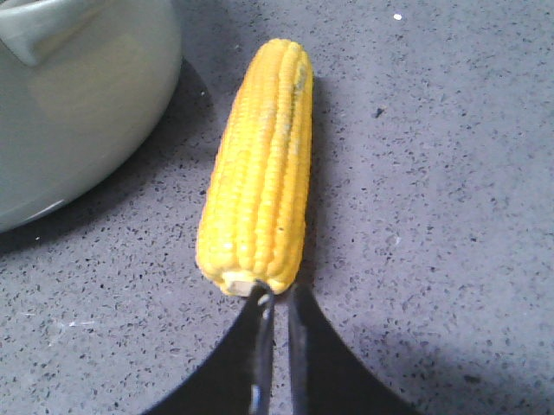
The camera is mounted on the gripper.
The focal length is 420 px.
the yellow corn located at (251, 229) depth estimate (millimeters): 178
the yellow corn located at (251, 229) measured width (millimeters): 47
